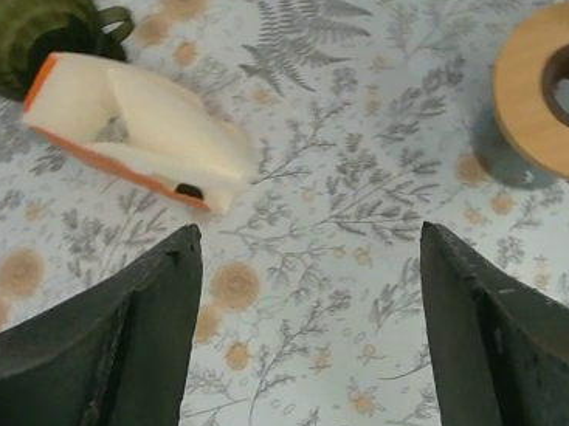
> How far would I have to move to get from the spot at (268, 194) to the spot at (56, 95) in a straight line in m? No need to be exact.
Roughly 0.19m in a straight line.
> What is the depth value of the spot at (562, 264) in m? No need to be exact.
Close to 0.49m.
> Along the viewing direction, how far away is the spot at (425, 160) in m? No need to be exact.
It's roughly 0.51m from the lens.
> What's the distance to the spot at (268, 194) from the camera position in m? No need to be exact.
0.52m or so.
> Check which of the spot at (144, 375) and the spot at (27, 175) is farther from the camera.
The spot at (27, 175) sits farther back.
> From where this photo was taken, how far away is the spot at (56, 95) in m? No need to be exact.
Approximately 0.41m.
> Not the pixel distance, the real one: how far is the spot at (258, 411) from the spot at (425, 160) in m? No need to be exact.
0.25m or so.
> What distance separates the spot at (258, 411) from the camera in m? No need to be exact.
Looks like 0.50m.
